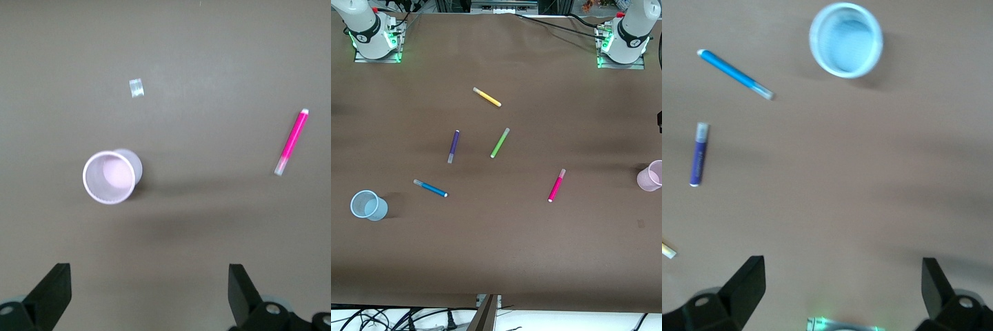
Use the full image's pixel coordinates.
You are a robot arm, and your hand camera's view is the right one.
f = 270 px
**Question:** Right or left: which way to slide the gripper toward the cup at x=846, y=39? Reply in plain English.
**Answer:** Going by the photo, left.

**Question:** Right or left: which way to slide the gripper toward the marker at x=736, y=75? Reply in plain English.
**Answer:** Going by the photo, left.

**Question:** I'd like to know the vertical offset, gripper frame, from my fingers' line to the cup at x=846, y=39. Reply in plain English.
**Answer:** That's 22.8 cm up, gripper frame.

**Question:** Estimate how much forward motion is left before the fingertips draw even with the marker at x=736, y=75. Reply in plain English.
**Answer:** The marker at x=736, y=75: 30.6 cm.

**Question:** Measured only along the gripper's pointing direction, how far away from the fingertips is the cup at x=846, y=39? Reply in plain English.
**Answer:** Approx. 28.3 cm.

